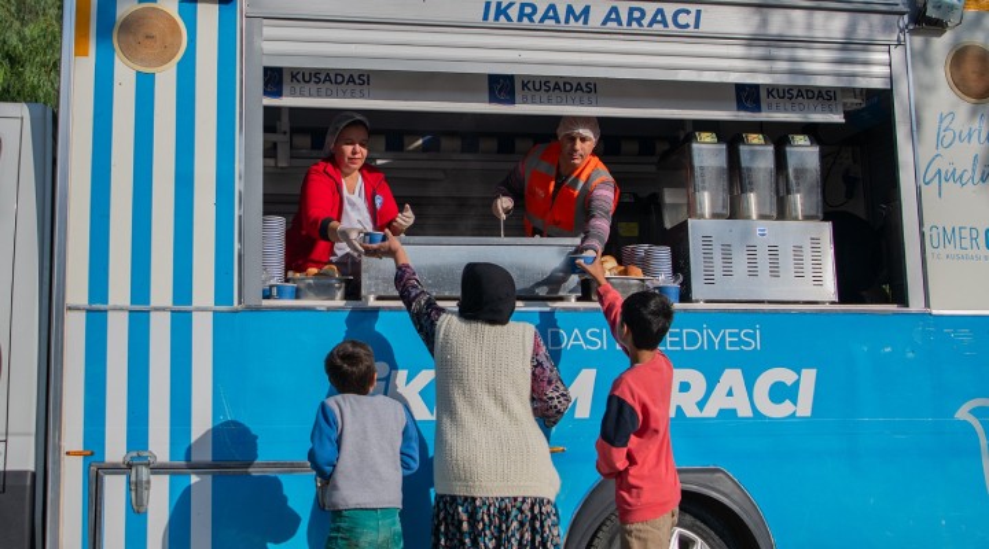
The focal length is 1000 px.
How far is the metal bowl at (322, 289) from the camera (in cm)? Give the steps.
Edge pixels: (290, 281), (346, 281)
True size ≈ 25.0 cm
Apparent size = 346 - 290 = 56 px
Distance from the camera = focal length · true size / apparent size = 1000 · 25.0 / 56 = 446.4 cm
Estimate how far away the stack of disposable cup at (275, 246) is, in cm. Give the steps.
Edge pixels: (274, 215), (274, 283)
True size ≈ 30.6 cm
Apparent size = 283 - 215 = 68 px
Distance from the camera = focal length · true size / apparent size = 1000 · 30.6 / 68 = 450.0 cm
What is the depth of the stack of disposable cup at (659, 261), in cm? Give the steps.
Edge pixels: (658, 245), (658, 281)
True size ≈ 17.5 cm
Apparent size = 281 - 245 = 36 px
Distance from the camera = focal length · true size / apparent size = 1000 · 17.5 / 36 = 486.1 cm
